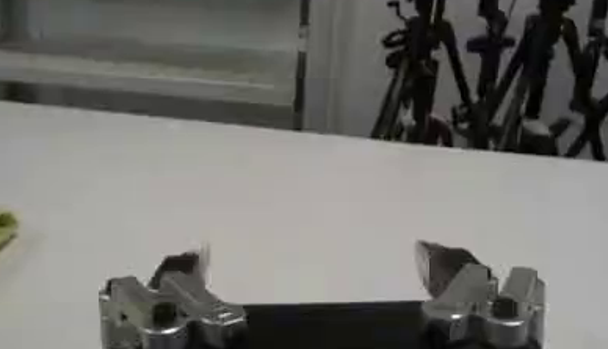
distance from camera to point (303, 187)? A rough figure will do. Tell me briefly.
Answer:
0.49 meters from the camera.
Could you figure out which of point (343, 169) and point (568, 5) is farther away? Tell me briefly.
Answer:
Farther: point (568, 5)
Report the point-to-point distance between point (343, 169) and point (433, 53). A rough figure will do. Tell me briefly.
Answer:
Roughly 0.61 meters.
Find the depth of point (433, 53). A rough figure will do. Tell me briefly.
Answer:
About 1.05 meters.
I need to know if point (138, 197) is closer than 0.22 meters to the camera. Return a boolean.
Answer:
False
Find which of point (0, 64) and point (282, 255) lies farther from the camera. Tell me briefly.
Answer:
Point (0, 64).
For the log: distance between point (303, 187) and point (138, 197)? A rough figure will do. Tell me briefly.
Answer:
~0.15 meters
